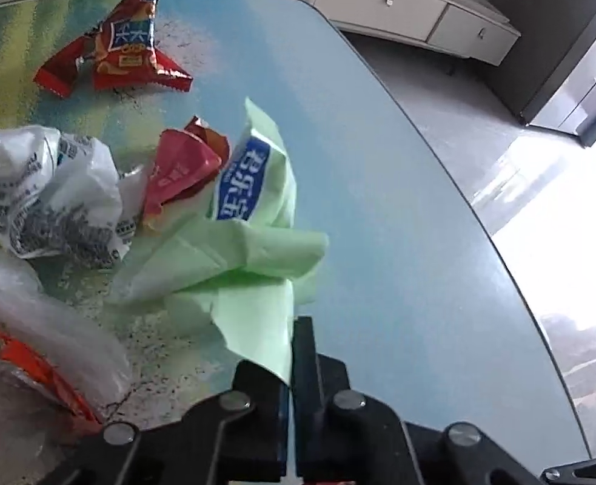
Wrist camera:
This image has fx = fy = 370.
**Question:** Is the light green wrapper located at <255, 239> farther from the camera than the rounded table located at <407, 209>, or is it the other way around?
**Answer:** rounded table

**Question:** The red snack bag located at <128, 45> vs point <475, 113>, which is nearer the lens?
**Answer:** red snack bag located at <128, 45>

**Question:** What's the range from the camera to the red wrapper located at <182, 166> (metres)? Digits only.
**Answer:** 0.149

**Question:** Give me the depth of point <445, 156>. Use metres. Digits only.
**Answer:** 1.141

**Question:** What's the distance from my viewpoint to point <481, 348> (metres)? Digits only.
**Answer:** 0.183

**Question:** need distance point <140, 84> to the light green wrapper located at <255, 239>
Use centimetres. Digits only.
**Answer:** 16.3

